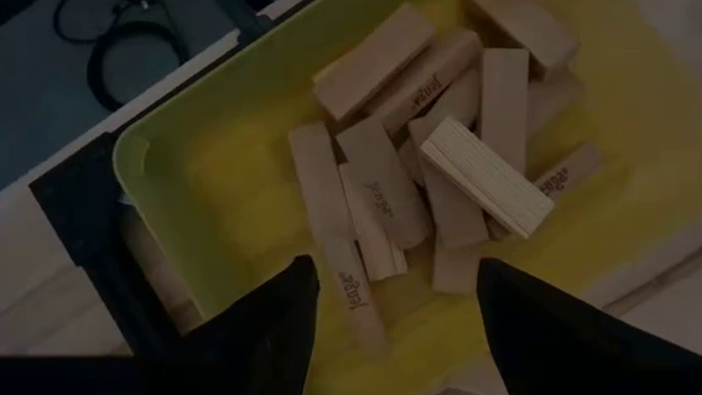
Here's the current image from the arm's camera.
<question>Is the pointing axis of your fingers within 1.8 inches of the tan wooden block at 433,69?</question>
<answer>No</answer>
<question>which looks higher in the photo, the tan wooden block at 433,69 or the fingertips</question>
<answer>The tan wooden block at 433,69 is higher in the photo.</answer>
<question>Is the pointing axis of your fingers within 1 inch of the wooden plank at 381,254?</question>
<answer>No</answer>
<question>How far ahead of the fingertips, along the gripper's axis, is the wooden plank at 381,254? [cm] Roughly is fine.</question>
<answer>11 centimetres more.</answer>
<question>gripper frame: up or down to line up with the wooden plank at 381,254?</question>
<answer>It's down.</answer>
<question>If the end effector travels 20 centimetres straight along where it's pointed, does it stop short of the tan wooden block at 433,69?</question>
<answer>No</answer>
